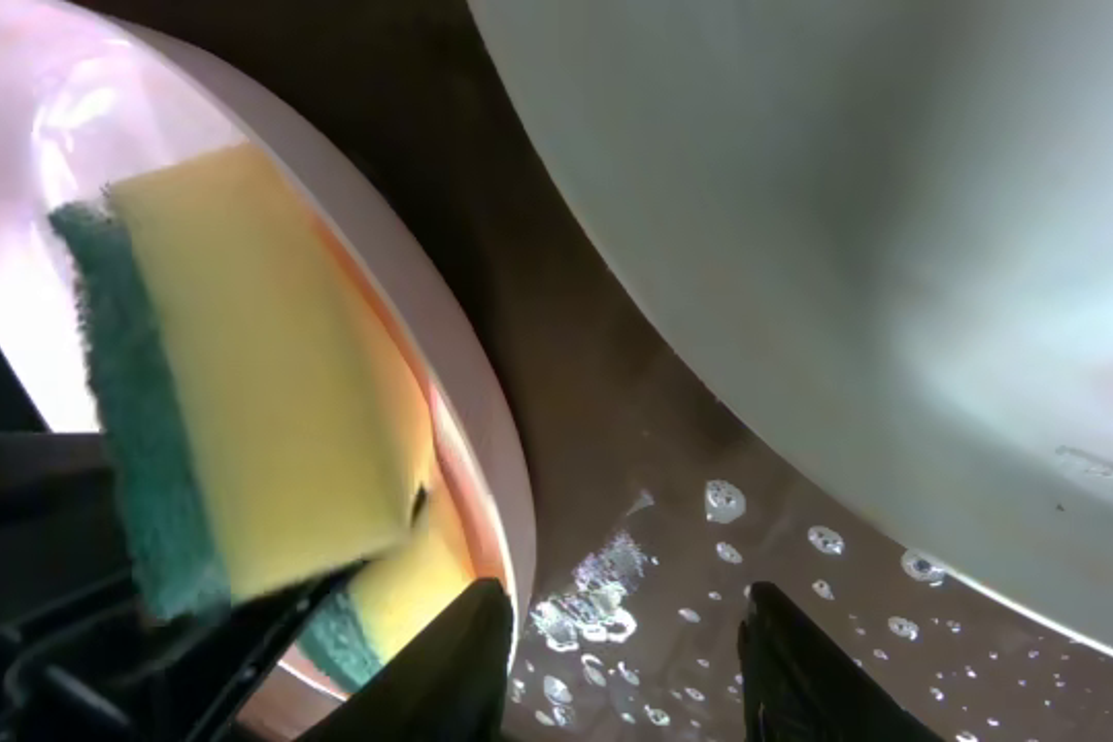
Prompt: Teleop here, how wide is the sponge at (252,429) so I can set the jaws? A rough figure will do. Spell it out.
Response: four centimetres

Prompt: Along the viewing direction, how far away is the sponge at (252,429)? A rough figure will do. Spell it out.
Response: nine centimetres

Prompt: Please estimate the real-world length of the sponge at (252,429), taking its longest visible dimension. A rough figure will do. Spell it out.
Response: six centimetres

